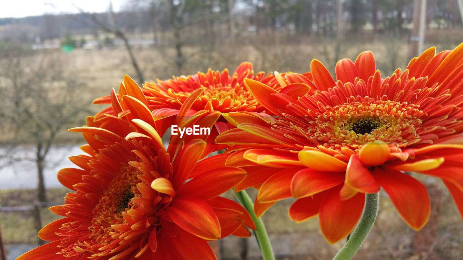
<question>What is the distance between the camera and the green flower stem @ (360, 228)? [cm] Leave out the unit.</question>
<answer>18.0</answer>
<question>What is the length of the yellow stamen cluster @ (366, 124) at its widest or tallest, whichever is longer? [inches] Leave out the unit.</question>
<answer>1.8</answer>
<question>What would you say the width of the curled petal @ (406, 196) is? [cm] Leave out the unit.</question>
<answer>1.1</answer>
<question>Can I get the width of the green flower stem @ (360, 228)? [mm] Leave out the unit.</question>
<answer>5</answer>
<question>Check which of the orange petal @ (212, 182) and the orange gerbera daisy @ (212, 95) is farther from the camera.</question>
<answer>orange gerbera daisy</answer>
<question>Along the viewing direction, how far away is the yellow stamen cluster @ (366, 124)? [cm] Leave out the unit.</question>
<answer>20.2</answer>
